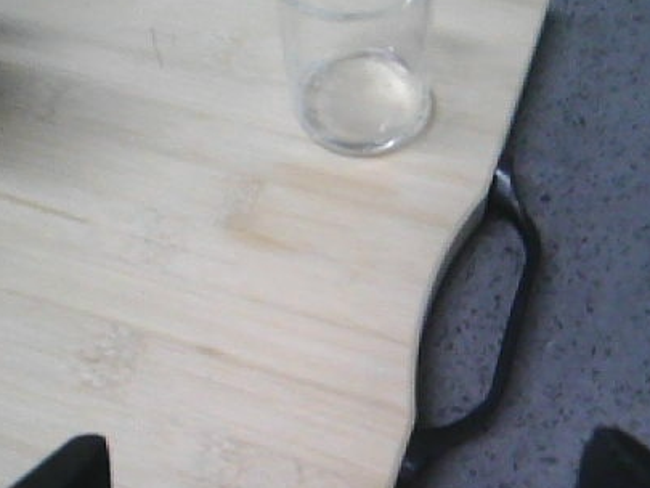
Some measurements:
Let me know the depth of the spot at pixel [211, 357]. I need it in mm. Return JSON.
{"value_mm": 213}

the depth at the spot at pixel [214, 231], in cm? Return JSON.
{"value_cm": 23.5}

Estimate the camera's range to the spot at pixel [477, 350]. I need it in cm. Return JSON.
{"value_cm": 22.8}

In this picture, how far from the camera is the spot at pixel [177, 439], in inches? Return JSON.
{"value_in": 7.9}

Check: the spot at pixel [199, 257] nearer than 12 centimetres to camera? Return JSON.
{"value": false}

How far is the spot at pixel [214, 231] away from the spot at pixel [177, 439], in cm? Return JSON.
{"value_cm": 6.3}

